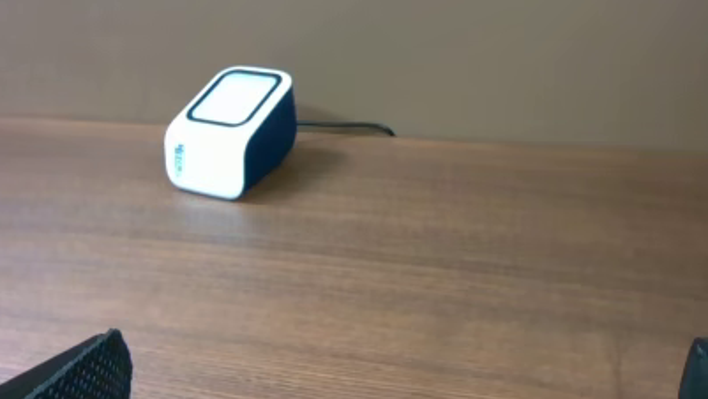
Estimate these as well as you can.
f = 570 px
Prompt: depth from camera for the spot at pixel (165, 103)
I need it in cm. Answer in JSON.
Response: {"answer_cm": 69.3}

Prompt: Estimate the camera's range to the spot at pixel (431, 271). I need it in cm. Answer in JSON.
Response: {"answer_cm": 42.7}

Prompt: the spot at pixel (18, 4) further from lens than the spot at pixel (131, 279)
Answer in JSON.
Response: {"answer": true}

